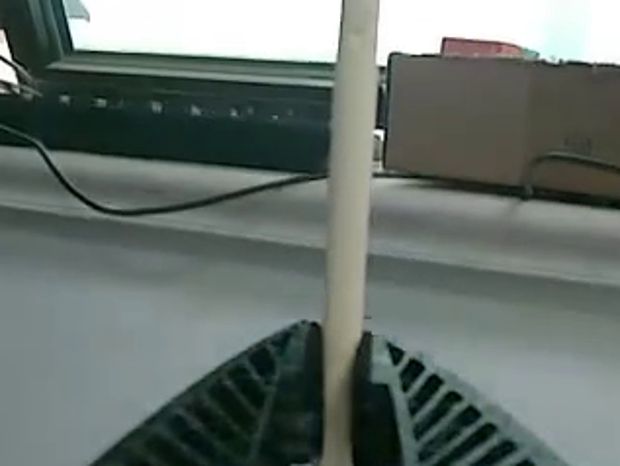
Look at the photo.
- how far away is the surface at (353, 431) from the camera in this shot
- ~12.8cm
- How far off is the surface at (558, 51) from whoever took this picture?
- ~68.9cm
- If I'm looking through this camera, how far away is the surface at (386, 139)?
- ~35.7cm
